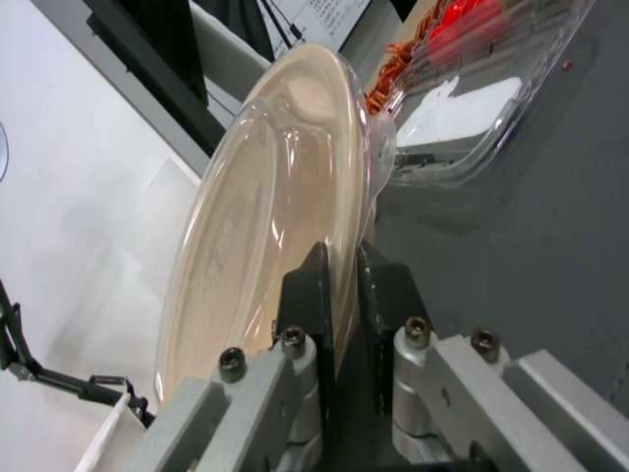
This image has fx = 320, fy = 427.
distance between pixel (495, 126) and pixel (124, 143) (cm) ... 63.2
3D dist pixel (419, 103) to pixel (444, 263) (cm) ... 14.8
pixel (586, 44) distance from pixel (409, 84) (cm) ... 16.3
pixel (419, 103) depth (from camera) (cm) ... 27.0
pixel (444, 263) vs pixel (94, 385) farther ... pixel (94, 385)
